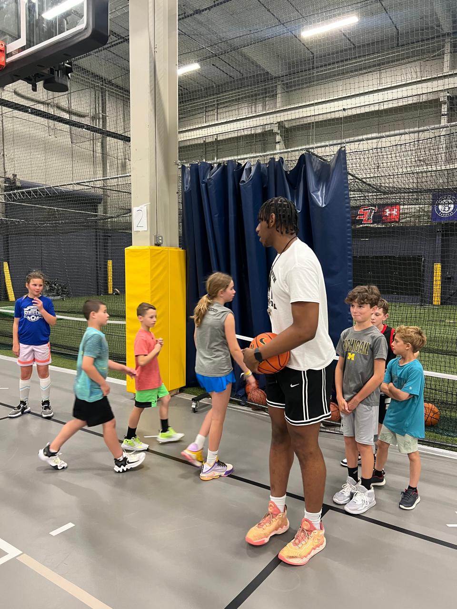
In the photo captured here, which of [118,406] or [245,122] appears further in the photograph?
[245,122]

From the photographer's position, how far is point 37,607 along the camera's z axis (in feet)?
5.42

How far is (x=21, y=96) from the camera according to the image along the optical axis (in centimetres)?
1171

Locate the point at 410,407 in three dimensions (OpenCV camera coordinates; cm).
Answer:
(104, 59, 233)

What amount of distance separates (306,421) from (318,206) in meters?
2.31

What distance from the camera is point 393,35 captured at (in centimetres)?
933

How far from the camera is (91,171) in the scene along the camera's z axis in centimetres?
1501

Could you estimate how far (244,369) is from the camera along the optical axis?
97.1 inches

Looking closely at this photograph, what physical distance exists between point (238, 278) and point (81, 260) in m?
12.6

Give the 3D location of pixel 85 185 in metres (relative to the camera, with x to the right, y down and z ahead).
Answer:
(-2.16, -1.80, 6.18)

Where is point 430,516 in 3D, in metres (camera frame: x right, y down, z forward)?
(1.12, 1.18, 2.28)

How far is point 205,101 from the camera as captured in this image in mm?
11570

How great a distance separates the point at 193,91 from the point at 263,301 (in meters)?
10.9

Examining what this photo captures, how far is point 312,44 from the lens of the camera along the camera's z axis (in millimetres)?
10656

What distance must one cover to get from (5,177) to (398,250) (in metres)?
12.5

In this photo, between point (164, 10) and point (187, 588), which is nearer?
point (187, 588)

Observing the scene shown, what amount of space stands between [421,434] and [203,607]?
1.44 m

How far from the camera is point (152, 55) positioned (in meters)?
4.02

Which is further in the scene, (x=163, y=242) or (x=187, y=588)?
(x=163, y=242)

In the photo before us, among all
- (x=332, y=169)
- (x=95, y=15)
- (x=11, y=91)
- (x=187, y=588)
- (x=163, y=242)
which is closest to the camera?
(x=187, y=588)

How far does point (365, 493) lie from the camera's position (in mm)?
2350

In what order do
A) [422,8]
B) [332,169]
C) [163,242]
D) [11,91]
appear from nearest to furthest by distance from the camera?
1. [332,169]
2. [163,242]
3. [422,8]
4. [11,91]

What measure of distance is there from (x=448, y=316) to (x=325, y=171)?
8.80 metres
